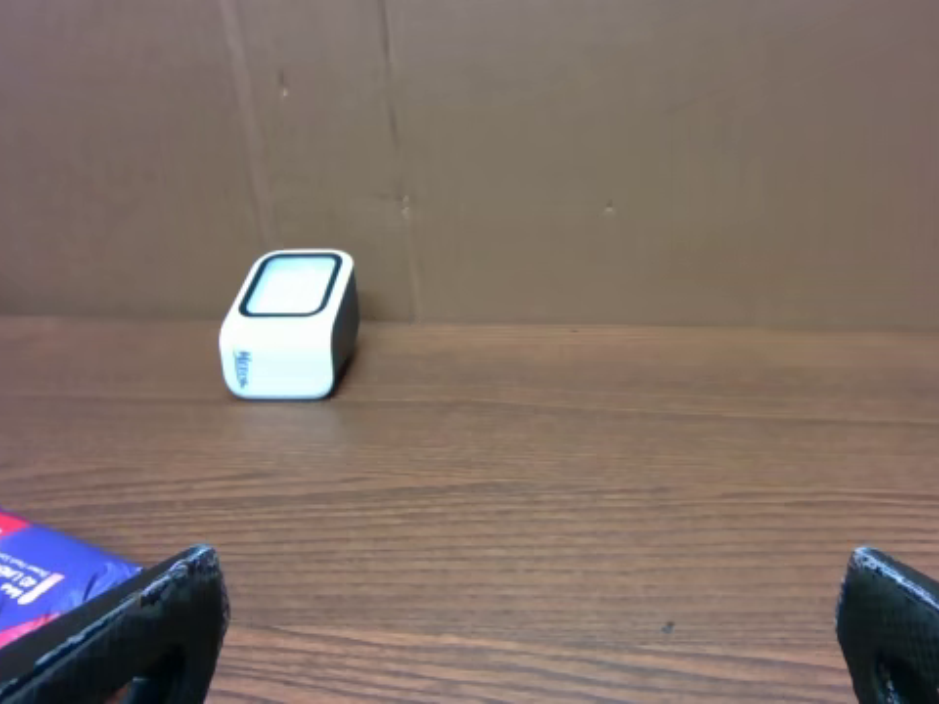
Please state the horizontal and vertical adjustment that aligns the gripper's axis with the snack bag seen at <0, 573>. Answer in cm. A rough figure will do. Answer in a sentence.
It's 22 centimetres left and 13 centimetres down in the gripper's frame.

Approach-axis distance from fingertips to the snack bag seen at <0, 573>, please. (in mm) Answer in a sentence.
The forward offset of the snack bag seen at <0, 573> from the gripper's fingertips along the gripper's pointing direction is 129 millimetres.

